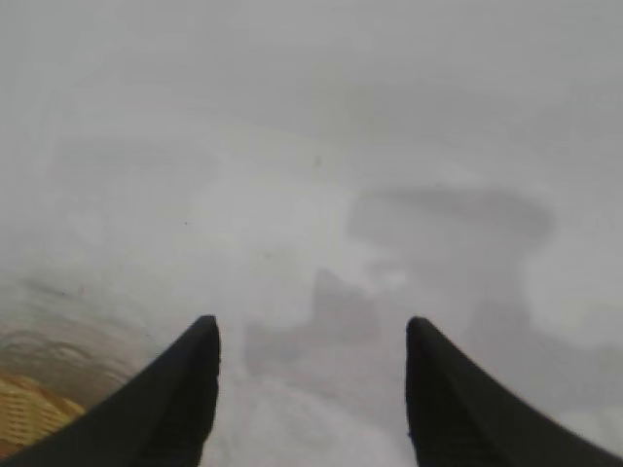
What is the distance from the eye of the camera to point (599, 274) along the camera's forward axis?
19.2 cm

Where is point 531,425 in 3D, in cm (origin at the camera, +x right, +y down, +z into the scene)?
(3.3, 3.1, 7.7)

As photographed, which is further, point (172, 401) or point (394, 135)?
point (394, 135)

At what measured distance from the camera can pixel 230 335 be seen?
0.751ft

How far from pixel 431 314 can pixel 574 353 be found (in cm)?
5.4

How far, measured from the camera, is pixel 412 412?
114 mm

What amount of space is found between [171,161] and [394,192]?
0.361ft

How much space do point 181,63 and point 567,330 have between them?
0.210 metres

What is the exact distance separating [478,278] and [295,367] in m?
0.087

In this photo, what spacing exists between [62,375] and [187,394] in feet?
0.624

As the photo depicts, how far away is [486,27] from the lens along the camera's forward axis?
0.698ft

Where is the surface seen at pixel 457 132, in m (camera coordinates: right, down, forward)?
(0.060, -0.038, 0.211)

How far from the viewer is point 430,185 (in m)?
0.212

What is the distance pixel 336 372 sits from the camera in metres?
0.215

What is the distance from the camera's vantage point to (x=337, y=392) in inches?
8.43

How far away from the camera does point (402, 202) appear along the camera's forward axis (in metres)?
0.214

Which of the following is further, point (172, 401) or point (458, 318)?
point (458, 318)

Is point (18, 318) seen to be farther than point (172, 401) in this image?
Yes

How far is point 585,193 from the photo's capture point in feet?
0.645

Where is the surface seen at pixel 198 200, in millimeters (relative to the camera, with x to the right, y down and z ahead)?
(-56, -11, 240)

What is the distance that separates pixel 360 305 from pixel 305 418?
0.180 feet
